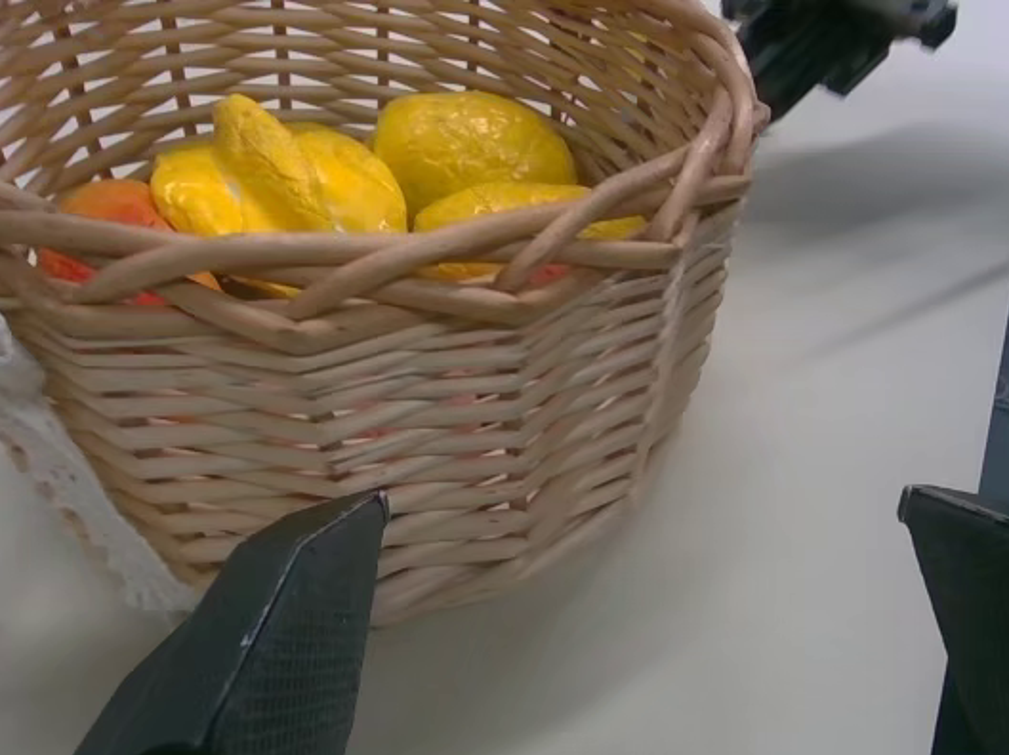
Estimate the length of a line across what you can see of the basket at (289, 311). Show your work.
True span ≈ 13.7 cm
Opposite edges: (2, 311), (714, 311)
Span in the image = 714 - 2 = 712 px
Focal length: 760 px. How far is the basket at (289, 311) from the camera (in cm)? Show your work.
Depth = focal length × true span / span in the image = 760 × 13.7 / 712 = 14.6 cm
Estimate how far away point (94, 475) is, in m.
0.145
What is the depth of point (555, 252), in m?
0.117
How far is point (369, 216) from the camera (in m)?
0.203
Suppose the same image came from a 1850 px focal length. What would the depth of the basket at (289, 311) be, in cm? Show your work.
Depth = focal length × true span / span in the image = 1850 × 13.7 / 712 = 35.6 cm
